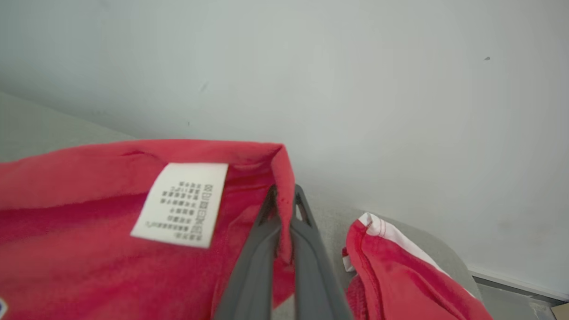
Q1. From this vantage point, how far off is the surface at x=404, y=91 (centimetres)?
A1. That's 33.4 cm.

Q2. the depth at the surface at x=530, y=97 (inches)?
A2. 11.9 in.

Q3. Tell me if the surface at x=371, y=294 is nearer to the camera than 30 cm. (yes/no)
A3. Yes

